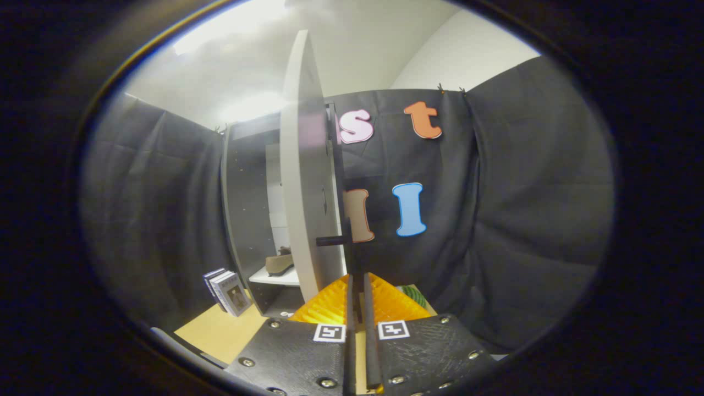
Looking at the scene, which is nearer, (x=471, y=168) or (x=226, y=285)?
(x=226, y=285)

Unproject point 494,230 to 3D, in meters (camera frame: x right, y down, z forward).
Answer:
(0.654, 0.137, 0.670)

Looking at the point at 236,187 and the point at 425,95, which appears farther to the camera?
the point at 425,95

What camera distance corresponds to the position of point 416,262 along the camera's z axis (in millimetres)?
862

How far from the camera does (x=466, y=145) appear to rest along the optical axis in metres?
0.73

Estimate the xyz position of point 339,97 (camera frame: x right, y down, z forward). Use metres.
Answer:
(-0.097, -0.697, 0.846)

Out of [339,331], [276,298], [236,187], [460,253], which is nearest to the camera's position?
[339,331]

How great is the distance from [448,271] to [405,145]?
80.1 centimetres

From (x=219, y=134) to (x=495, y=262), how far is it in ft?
6.44

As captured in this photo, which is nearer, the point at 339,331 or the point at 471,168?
the point at 339,331

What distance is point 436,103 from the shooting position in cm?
75.2

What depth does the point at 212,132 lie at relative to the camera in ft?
2.88

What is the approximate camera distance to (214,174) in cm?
93.1

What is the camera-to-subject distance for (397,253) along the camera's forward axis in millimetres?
877

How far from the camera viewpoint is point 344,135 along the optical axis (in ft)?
2.79

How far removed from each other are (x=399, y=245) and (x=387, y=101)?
870 mm

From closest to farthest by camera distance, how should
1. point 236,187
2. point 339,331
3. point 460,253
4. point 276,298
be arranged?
point 339,331 → point 236,187 → point 276,298 → point 460,253

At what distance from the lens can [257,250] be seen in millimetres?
610

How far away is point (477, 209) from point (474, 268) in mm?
379

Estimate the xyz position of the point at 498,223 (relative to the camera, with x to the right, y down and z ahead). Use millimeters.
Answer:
(651, 94, 641)

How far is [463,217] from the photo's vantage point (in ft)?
2.60

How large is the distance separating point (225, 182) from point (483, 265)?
3.918ft

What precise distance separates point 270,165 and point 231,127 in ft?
1.04
